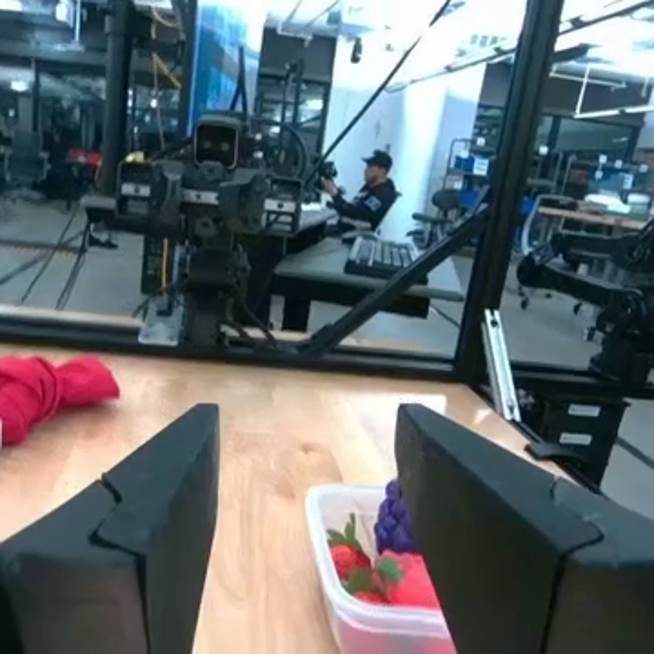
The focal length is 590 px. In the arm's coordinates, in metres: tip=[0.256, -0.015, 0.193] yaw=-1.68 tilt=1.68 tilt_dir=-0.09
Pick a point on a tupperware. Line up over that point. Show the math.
Tupperware: pixel (373, 567)
Where the gripper would land: below the image
Gap right in the image ≈ 0.072 m
Gap up in the image ≈ 0.202 m
Image right, in the arm's axes = (cos(yaw), sin(yaw)) = (cos(-1.68), sin(-1.68)) = (-0.109, -0.994)
Image up, in the arm's axes = (-sin(yaw), cos(yaw)) = (0.994, -0.109)
Move = gap right * image right + gap up * image up = 0.072 * (-0.109, -0.994) + 0.202 * (0.994, -0.109) = (0.193, -0.094) m
Goal = tip + move = (0.256, -0.015) + (0.193, -0.094) = (0.449, -0.109) m
Distance to move = sqrt(0.193^2 + (-0.094)^2) = 0.215 m
Lined up before moving (within 0.02 m)? 0.215 >= 0.02, so no
